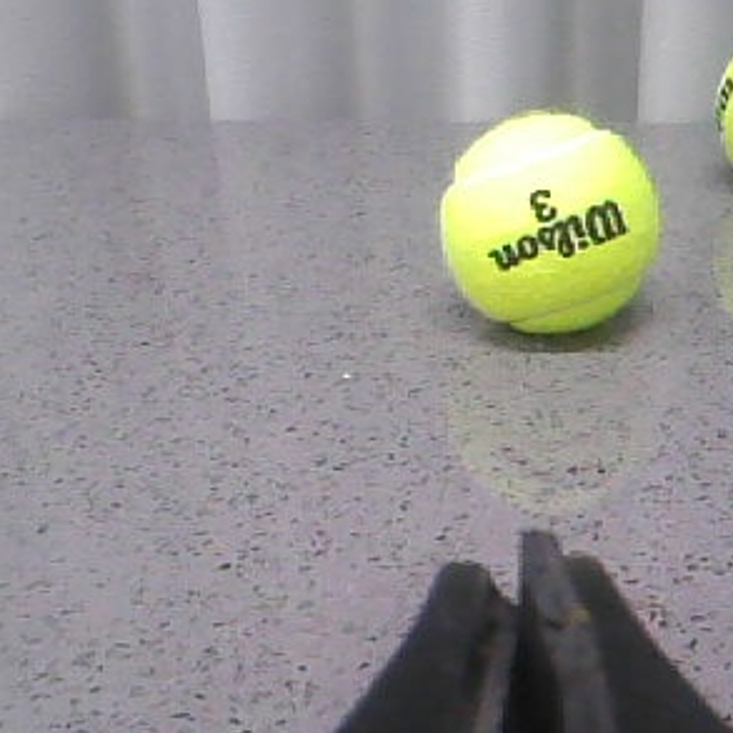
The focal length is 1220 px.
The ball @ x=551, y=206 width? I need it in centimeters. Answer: 6.6
